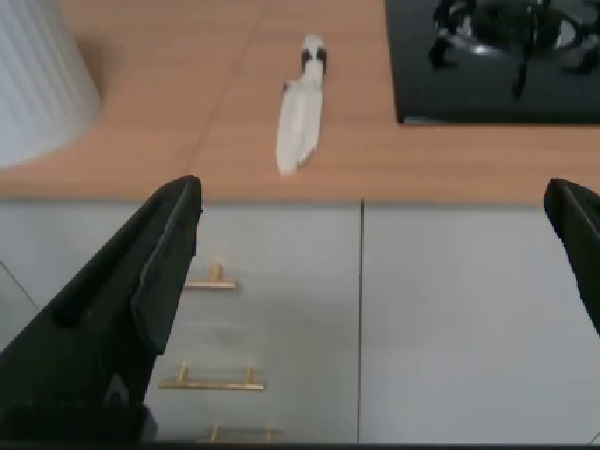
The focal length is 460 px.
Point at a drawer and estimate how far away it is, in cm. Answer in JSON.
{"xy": [300, 357], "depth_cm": 71.4}
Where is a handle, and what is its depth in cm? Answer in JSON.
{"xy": [179, 383], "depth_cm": 71.7}
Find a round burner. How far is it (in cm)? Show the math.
Location: (502, 16)
Edge pixels: (471, 16), (559, 31)
Size in the image = sqrt((559 - 471)^2 + (31 - 16)^2) = 89 px
Actual size ≈ 11.6 cm
Depth = focal length * actual size / size in the image = 460 * 11.6 / 89 = 60.0 cm
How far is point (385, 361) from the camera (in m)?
0.731
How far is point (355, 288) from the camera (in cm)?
58.9
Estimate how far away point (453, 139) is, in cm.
44.2
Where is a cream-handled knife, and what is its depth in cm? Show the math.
Location: (304, 90)
Edge pixels: (282, 103), (321, 107)
Size in the image = sqrt((321 - 282)^2 + (107 - 103)^2) = 39 px
Actual size ≈ 4.0 cm
Depth = focal length * actual size / size in the image = 460 * 4.0 / 39 = 47.2 cm
